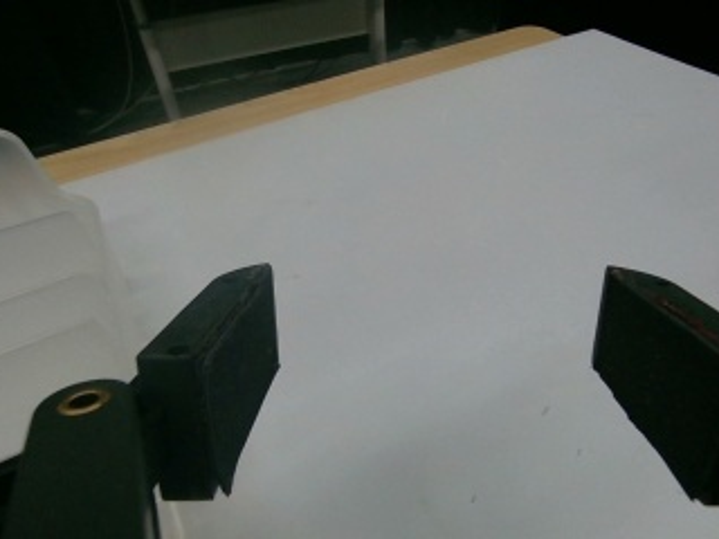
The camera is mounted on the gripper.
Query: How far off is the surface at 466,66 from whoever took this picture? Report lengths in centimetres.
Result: 48.0 cm.
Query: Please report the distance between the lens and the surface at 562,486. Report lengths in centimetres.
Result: 19.4 cm.
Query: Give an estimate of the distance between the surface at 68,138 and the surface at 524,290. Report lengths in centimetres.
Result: 145.7 cm.
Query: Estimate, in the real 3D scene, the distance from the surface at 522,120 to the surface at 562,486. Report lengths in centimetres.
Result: 30.1 cm.
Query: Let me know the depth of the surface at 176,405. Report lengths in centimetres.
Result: 7.0 cm.
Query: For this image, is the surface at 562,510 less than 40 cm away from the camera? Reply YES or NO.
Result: YES.
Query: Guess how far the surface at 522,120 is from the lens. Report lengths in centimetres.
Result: 39.9 cm.
